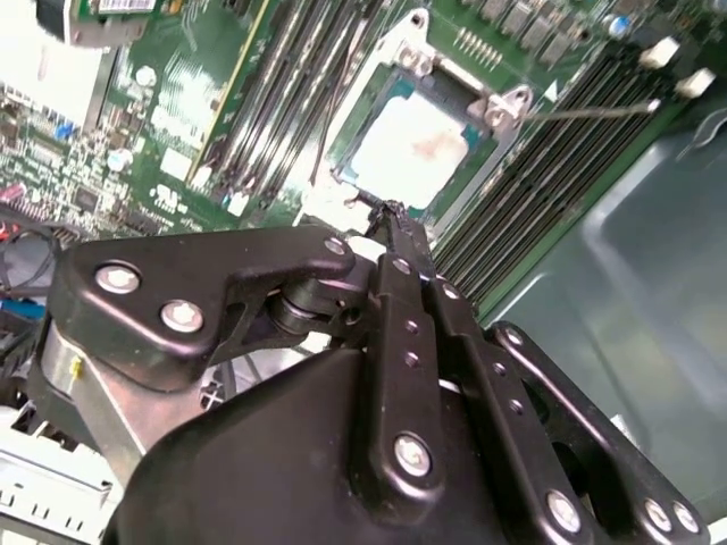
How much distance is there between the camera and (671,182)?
19.0cm

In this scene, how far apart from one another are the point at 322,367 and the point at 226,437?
0.025m

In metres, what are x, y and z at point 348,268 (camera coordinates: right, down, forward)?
(-0.004, 0.000, 0.117)

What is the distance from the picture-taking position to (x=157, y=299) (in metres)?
0.073

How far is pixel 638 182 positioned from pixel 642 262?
0.050 meters

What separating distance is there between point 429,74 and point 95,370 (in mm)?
176

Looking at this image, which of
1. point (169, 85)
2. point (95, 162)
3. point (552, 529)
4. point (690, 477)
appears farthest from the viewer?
point (95, 162)

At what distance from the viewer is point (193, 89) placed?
208mm

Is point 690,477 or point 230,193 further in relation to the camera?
point 230,193

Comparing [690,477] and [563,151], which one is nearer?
[690,477]

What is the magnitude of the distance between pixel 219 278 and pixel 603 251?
0.182 m

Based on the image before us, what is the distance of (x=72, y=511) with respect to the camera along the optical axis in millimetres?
246

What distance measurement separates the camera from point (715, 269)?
150 mm

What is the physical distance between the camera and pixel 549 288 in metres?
0.224

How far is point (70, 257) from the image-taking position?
0.233 feet

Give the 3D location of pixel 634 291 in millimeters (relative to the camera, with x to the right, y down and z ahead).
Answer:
(107, 9, 176)

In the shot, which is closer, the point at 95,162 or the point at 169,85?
the point at 169,85

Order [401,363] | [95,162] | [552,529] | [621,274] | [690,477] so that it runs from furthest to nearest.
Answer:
[95,162], [621,274], [690,477], [401,363], [552,529]

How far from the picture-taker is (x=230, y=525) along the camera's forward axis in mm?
52

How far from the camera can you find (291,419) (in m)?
0.070

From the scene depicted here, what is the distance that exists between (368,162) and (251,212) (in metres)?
0.062

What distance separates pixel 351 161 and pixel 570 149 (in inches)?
4.02

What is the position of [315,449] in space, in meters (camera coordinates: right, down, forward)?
(-0.007, 0.027, 0.067)
